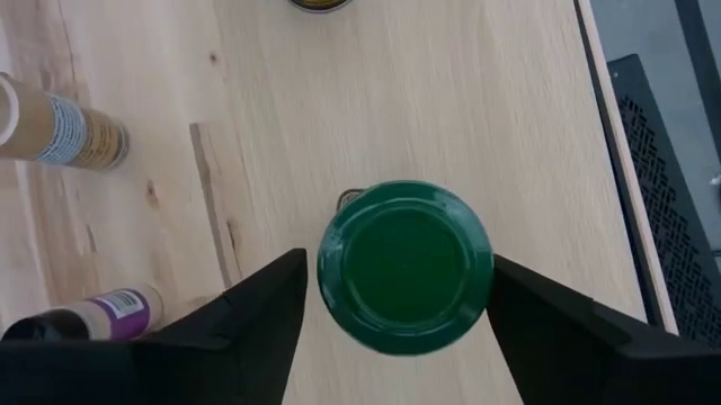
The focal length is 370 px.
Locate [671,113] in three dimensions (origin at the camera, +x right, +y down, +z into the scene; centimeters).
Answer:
(100.1, -30.2, 116.6)

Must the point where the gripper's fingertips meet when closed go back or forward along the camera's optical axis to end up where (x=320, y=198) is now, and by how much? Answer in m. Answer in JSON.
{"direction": "forward", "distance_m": 0.092}

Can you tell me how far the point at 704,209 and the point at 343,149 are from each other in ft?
4.765

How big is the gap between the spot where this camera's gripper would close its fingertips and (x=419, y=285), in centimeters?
1.9

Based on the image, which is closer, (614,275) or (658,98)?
(614,275)

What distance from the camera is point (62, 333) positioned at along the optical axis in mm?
244

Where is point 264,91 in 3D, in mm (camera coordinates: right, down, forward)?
(-55, -64, 204)

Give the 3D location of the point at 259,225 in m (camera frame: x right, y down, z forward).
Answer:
(-0.056, 0.011, 0.202)

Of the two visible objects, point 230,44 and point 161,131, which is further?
point 161,131

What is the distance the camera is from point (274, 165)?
0.664 ft

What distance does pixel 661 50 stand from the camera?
3.855 ft

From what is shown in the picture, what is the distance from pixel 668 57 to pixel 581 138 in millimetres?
1385

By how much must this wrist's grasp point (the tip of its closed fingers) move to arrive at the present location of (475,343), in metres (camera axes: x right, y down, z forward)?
(0.051, 0.055, 0.086)

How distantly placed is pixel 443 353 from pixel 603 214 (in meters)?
0.115

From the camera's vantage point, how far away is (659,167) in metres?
0.610

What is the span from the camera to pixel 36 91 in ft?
0.875

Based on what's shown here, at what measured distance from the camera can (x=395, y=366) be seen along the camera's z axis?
197 mm

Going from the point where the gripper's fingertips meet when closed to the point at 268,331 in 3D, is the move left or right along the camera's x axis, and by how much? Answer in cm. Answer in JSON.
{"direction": "left", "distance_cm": 2.9}

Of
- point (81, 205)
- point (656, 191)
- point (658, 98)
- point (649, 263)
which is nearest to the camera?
point (649, 263)

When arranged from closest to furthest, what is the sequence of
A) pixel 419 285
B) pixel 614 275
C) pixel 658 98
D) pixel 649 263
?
pixel 419 285 → pixel 614 275 → pixel 649 263 → pixel 658 98

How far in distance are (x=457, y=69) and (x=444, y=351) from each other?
0.507 ft

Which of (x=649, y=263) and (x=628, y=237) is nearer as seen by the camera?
(x=628, y=237)

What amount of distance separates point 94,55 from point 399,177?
13.94 inches

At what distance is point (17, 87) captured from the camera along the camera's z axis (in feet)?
0.818

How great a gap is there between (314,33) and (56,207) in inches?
12.94

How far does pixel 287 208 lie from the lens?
201 millimetres

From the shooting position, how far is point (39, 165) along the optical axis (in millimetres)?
358
